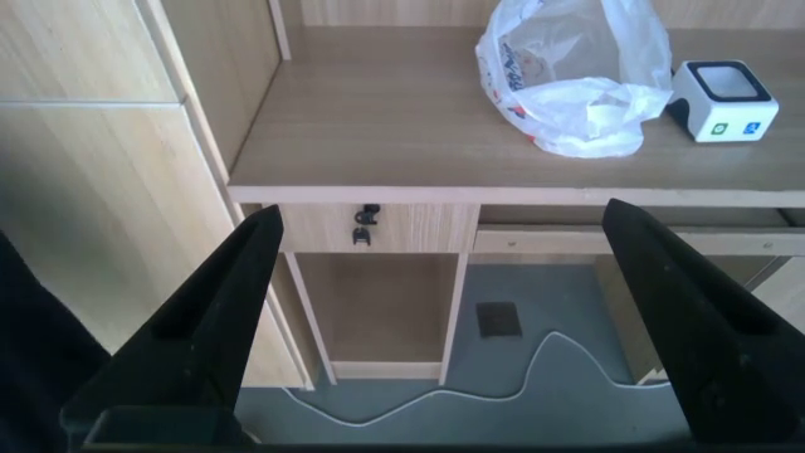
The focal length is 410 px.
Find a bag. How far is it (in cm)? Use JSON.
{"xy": [574, 54], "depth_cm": 67.9}
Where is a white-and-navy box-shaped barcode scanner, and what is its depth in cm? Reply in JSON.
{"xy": [722, 105], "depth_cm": 53.5}
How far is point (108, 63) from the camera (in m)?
0.391
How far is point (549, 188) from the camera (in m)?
0.507
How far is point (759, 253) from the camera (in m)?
0.626
